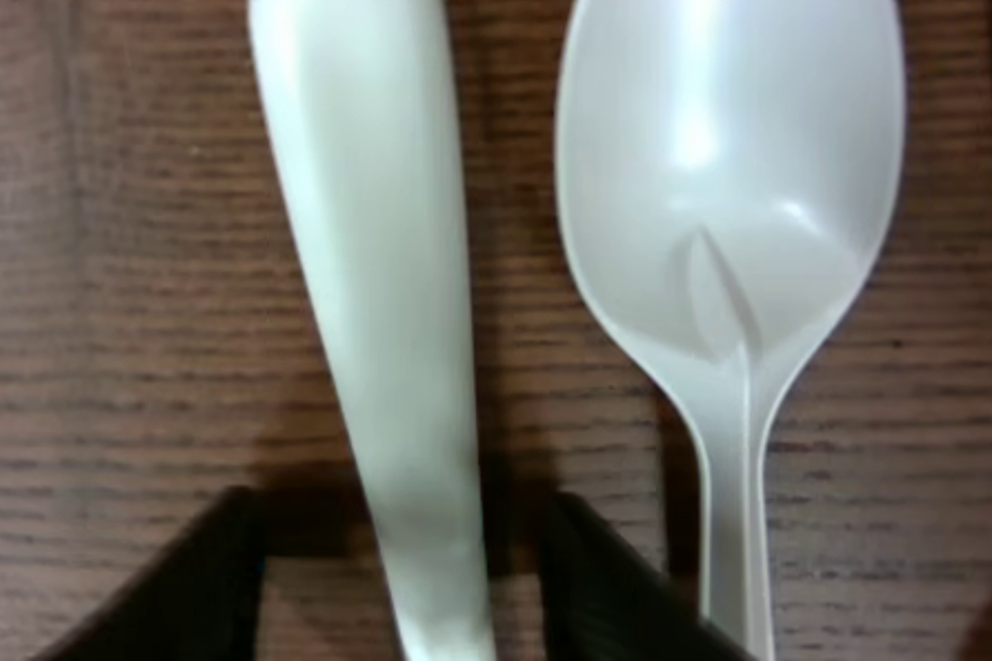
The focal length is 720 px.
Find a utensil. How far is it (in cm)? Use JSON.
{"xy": [730, 105], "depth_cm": 7.7}
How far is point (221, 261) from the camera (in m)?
0.092
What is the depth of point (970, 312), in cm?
9.1
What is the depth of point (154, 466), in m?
0.097
